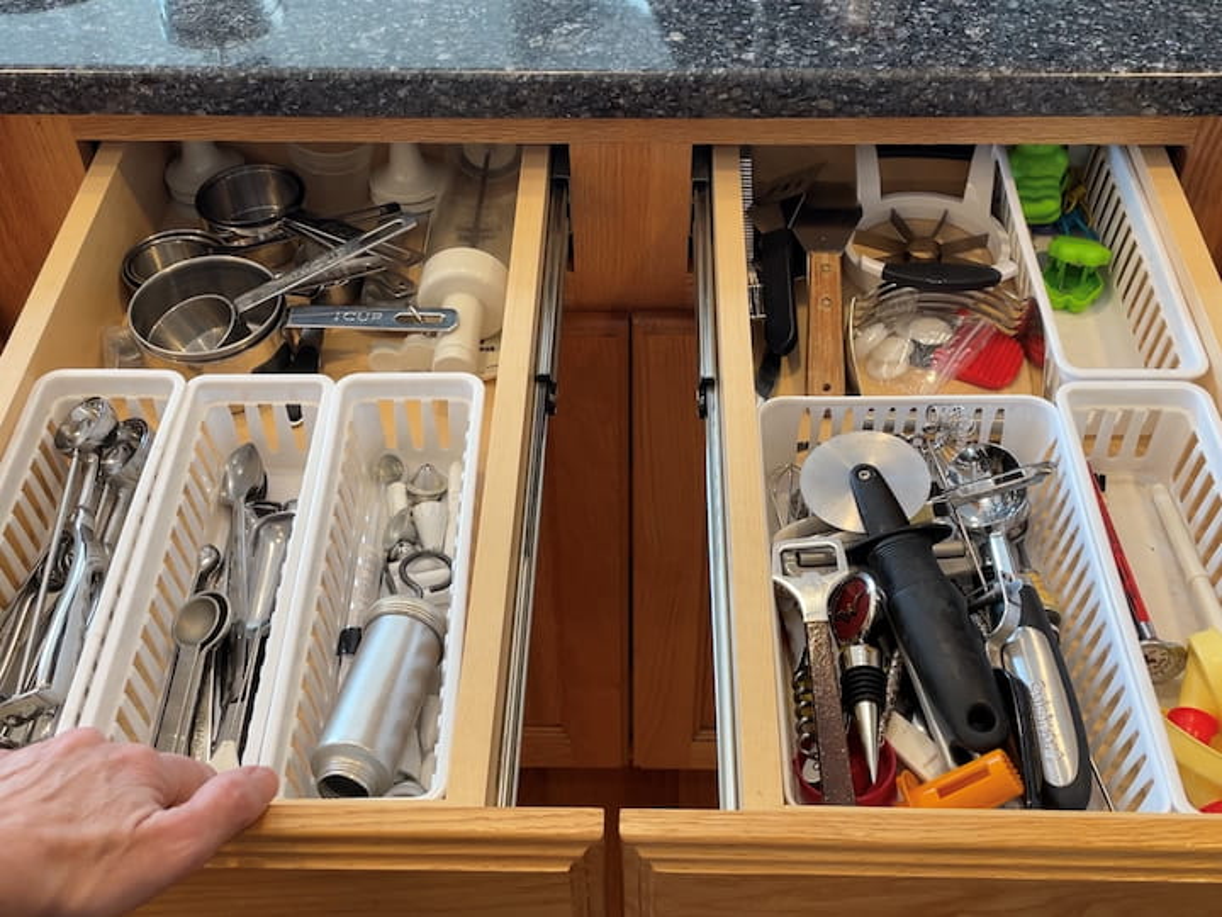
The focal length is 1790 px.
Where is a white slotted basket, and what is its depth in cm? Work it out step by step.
Location: (348, 537)
Opposite edges: (301, 795), (423, 374)
Size in pixels = √((423 − 301)² + (795 − 374)²) = 438 px
True size ≈ 22.7 cm
Depth = focal length × true size / size in pixels = 1790 × 22.7 / 438 = 92.8 cm
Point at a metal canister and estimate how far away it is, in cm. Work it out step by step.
Location: (381, 698)
Opposite edges: (340, 795), (420, 600)
Size in pixels = √((420 − 340)² + (795 − 600)²) = 211 px
True size ≈ 9.9 cm
Depth = focal length × true size / size in pixels = 1790 × 9.9 / 211 = 84.0 cm
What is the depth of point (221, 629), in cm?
88.7
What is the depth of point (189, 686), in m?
0.87
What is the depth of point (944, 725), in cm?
84.2
